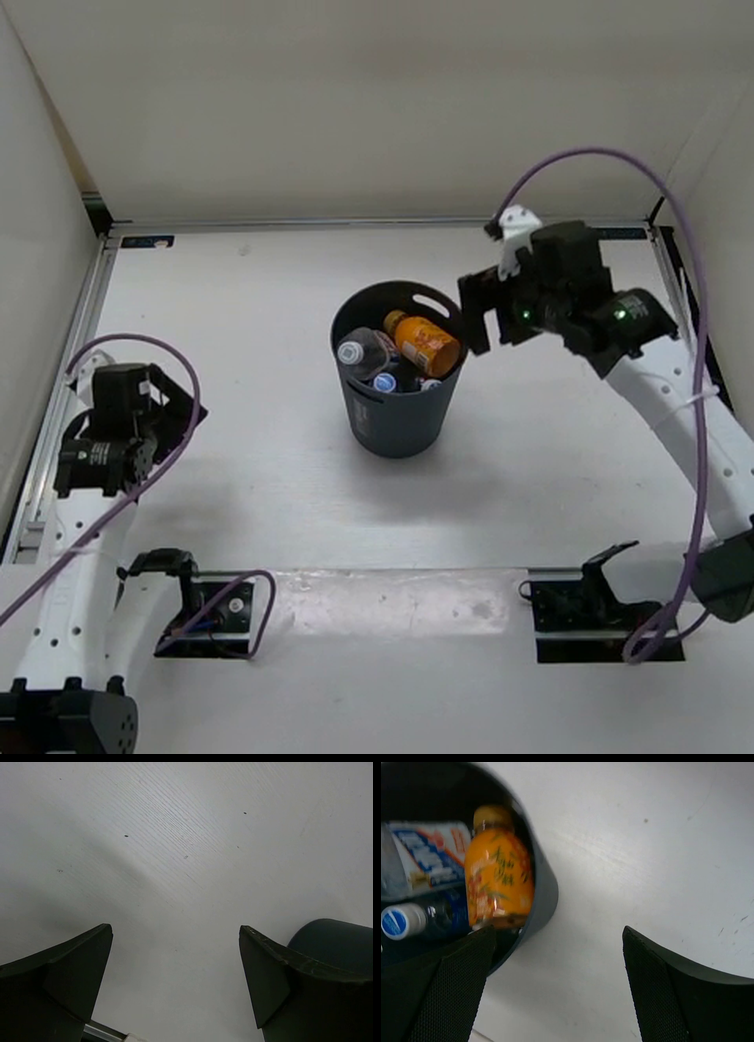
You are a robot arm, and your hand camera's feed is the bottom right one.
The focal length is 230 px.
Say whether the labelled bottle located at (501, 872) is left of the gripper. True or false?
True.
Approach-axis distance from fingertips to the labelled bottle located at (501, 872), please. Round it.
About 0.06 metres, forward only.
